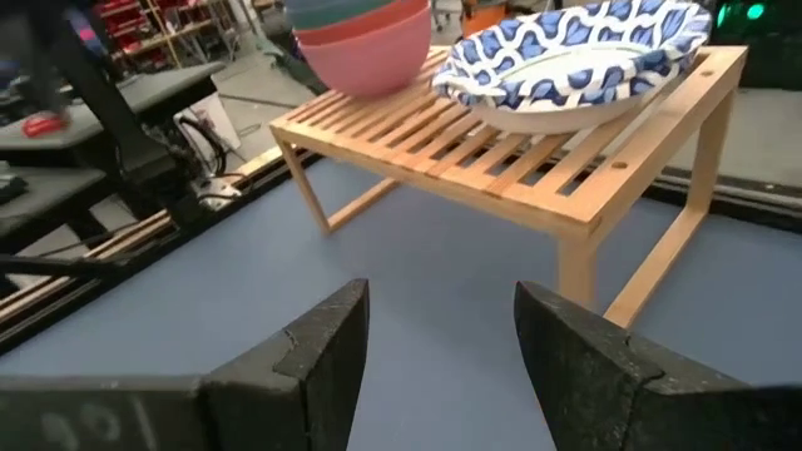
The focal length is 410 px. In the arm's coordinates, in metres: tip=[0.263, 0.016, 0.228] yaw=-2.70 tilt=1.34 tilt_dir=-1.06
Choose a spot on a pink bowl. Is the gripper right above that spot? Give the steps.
Pink bowl: pixel (375, 57)
Spot straight below the gripper: below the picture
Gap right in the picture ≈ -0.048 m
Gap up in the picture ≈ 0.360 m
Picture right, in the arm's axes = (cos(yaw), sin(yaw)) = (cos(-2.70), sin(-2.70)) = (-0.904, -0.427)
Picture up, in the arm's axes = (-sin(yaw), cos(yaw)) = (0.427, -0.904)
Move = gap right × picture right + gap up × picture up = -0.048 × (-0.904, -0.427) + 0.360 × (0.427, -0.904) = (0.197, -0.305) m
Goal = tip + move = (0.263, 0.016) + (0.197, -0.305) = (0.460, -0.289) m
Distance to move = √(0.197² + (-0.305)²) = 0.363 m
Lined up (within 0.02 m)? 0.363 ≥ 0.02, so no
